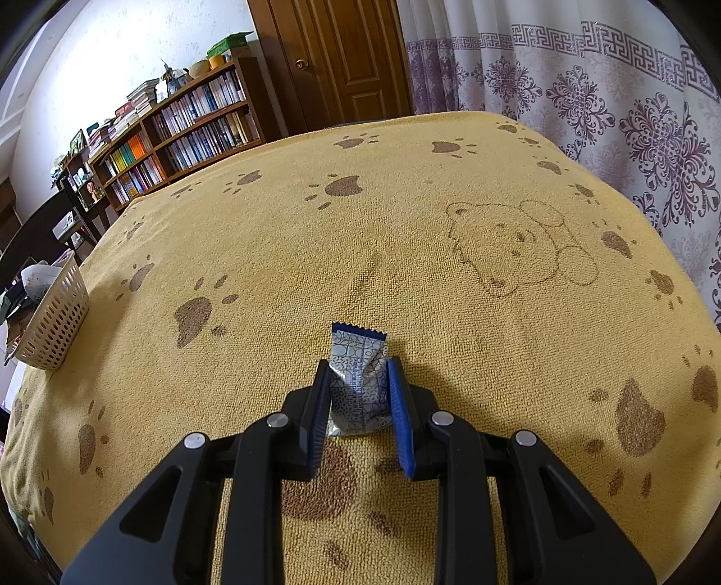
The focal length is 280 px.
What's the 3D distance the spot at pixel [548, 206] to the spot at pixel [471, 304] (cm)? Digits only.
13.5

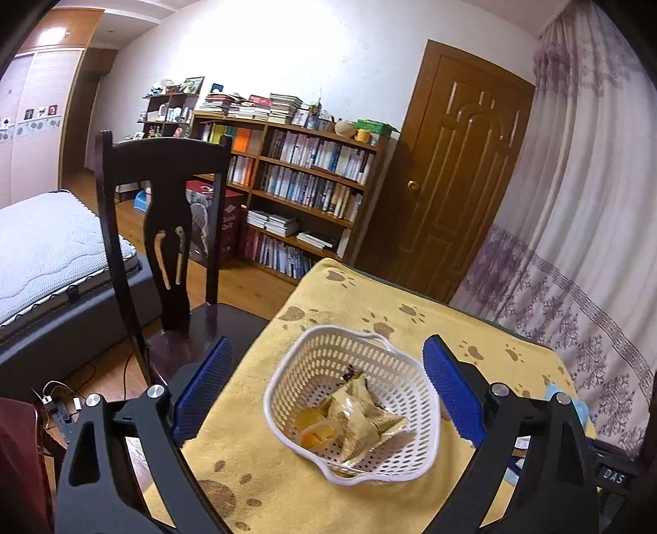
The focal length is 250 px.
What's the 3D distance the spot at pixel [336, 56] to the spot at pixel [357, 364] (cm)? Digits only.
209.5

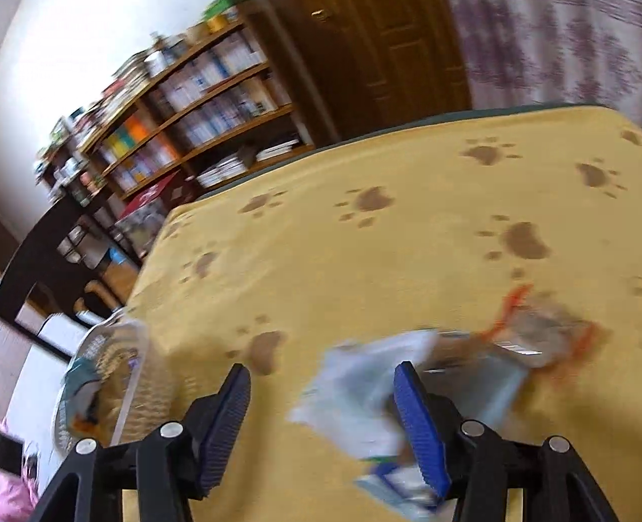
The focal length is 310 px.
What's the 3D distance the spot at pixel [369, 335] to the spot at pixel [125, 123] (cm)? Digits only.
218.5

